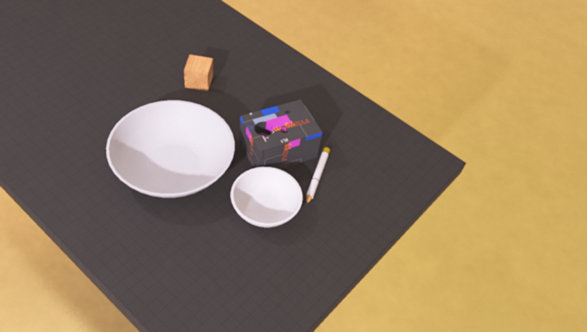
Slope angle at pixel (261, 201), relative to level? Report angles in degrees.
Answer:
About 0 deg
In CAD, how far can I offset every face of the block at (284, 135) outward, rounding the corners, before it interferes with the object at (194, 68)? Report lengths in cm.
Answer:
About 11.8 centimeters
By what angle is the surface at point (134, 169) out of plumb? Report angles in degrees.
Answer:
About 55 deg
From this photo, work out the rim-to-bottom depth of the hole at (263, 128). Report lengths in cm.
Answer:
About 2.5 centimeters
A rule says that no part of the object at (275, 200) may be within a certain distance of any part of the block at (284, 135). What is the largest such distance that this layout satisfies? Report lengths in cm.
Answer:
About 0.8 centimeters
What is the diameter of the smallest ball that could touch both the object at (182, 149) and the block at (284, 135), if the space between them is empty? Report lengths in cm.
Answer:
About 1.9 centimeters
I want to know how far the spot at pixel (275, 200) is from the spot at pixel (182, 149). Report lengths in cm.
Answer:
About 15.8 centimeters
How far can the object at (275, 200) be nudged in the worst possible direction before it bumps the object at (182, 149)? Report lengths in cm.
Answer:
About 2.0 centimeters
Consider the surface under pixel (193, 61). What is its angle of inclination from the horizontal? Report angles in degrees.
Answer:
About 0 deg
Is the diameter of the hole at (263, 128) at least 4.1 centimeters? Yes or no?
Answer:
No
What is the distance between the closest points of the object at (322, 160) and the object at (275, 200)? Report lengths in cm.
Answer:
About 1.9 centimeters
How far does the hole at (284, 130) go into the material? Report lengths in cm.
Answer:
About 0.8 centimeters
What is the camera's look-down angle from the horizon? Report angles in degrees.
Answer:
About 51 deg
